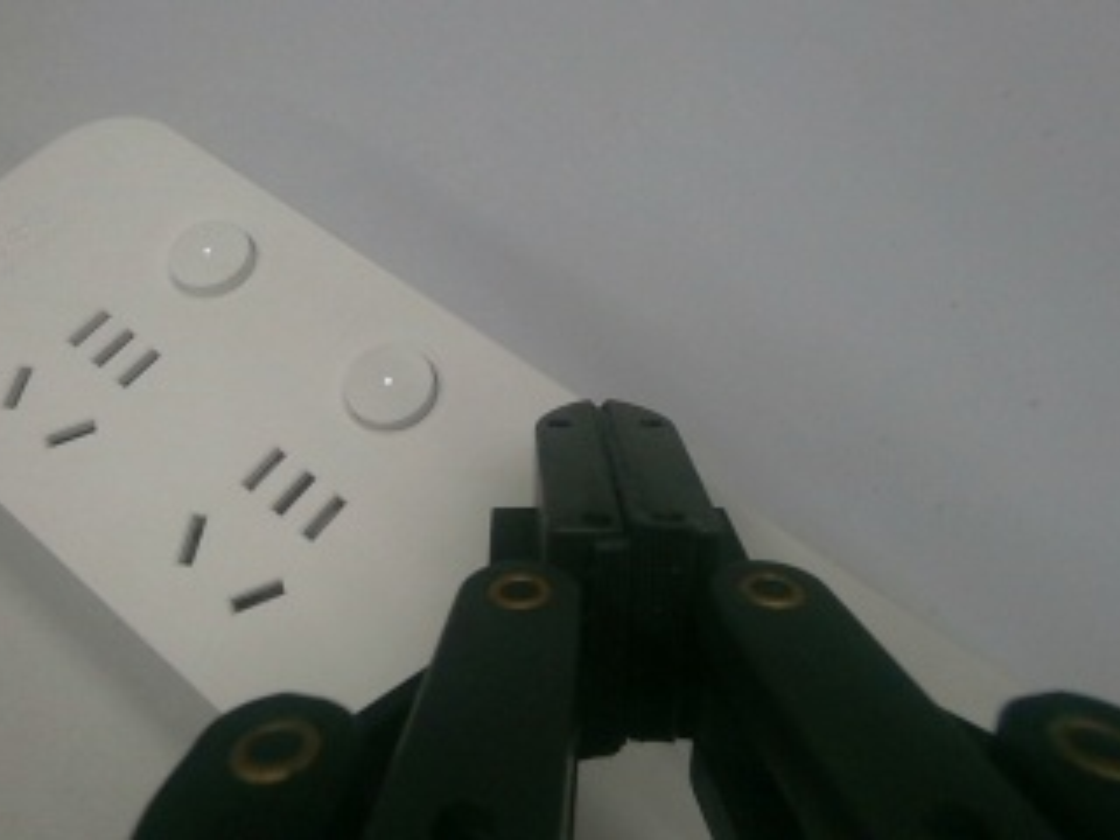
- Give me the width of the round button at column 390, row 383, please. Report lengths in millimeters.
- 14 millimeters
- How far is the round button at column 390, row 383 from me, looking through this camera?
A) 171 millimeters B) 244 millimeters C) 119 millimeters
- C
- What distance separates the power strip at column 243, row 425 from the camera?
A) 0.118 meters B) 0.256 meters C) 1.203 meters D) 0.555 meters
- A
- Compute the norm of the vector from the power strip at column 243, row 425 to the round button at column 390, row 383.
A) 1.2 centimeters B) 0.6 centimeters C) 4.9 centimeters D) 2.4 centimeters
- D
